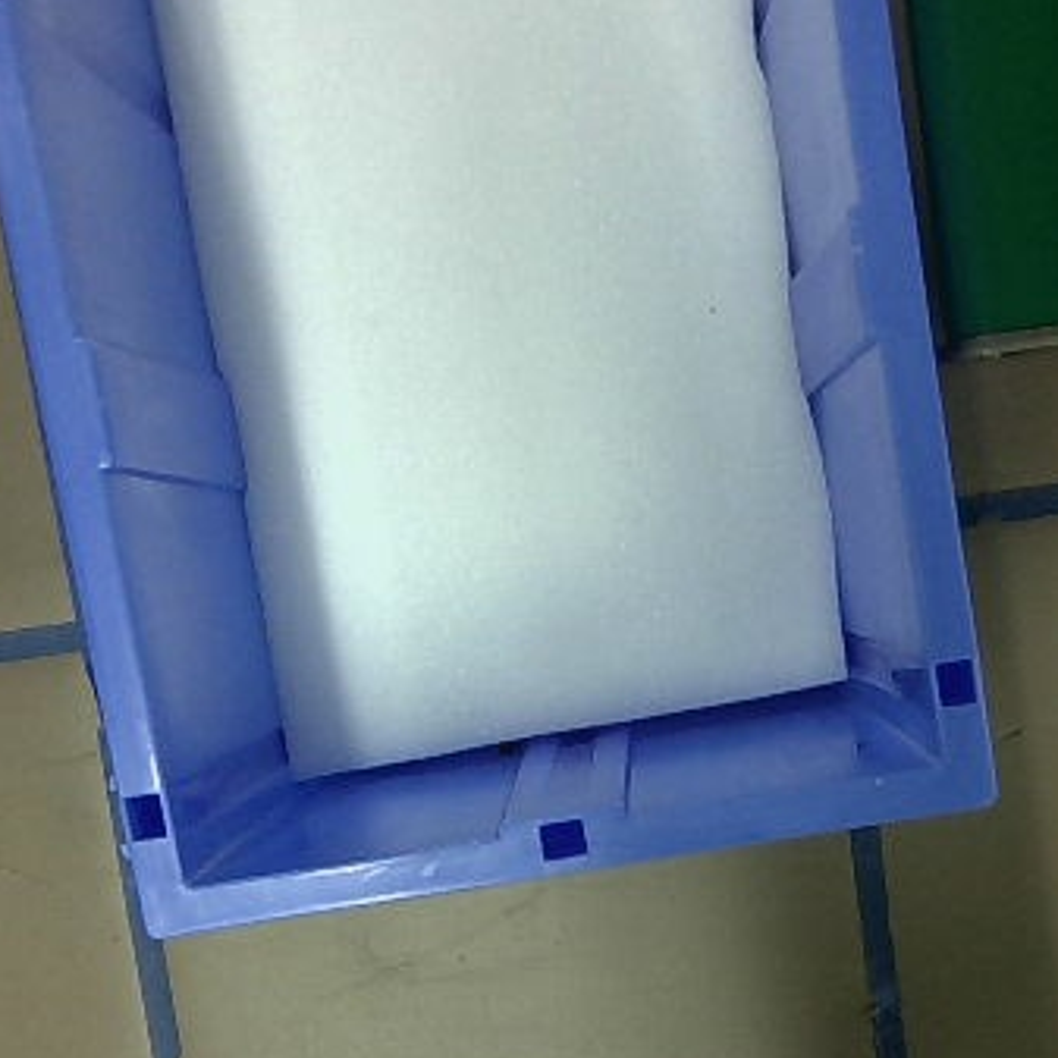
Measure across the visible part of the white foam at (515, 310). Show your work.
Physical size ≈ 17.6 cm
Edges: (220, 360), (784, 266)
Size in the image = sqrt((784 - 220)^2 + (360 - 266)^2) = 572 px
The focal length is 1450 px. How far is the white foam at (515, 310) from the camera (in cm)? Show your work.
Depth = focal length * physical size / size in the image = 1450 * 17.6 / 572 = 44.6 cm
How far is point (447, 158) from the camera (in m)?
0.439
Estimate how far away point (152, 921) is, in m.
0.371
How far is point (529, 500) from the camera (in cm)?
45.5
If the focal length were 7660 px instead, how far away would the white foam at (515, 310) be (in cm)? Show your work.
Depth = focal length * physical size / size in the image = 7660 * 17.6 / 572 = 235.7 cm
